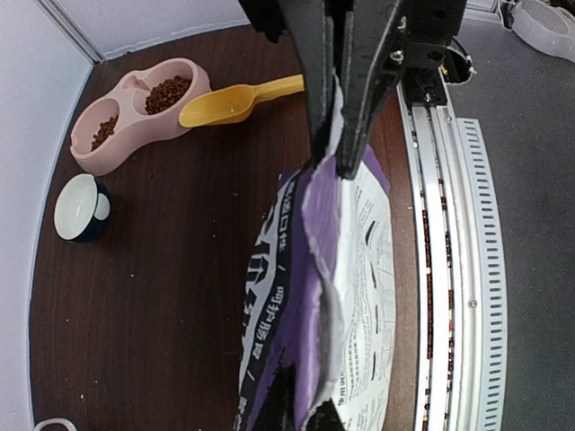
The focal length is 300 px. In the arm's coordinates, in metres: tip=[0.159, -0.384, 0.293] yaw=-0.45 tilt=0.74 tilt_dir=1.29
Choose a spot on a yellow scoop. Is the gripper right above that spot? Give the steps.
Yellow scoop: at (228, 105)
Spot straight below the gripper: (332, 335)
Error right in the image ≈ -0.143 m
Error up in the image ≈ 0.322 m
Image right, in the arm's axes = (cos(yaw), sin(yaw)) = (cos(-0.45), sin(-0.45)) = (0.900, -0.435)
Image up, in the arm's axes = (-sin(yaw), cos(yaw)) = (0.435, 0.900)
Move = error right * image right + error up * image up = -0.143 * (0.900, -0.435) + 0.322 * (0.435, 0.900) = (0.011, 0.352) m
Target = tip + move = (0.159, -0.384) + (0.011, 0.352) = (0.170, -0.032) m
Length of the move = sqrt(0.011^2 + 0.352^2) = 0.352 m
Lined up (within 0.02 m)? 0.352 >= 0.02, so no
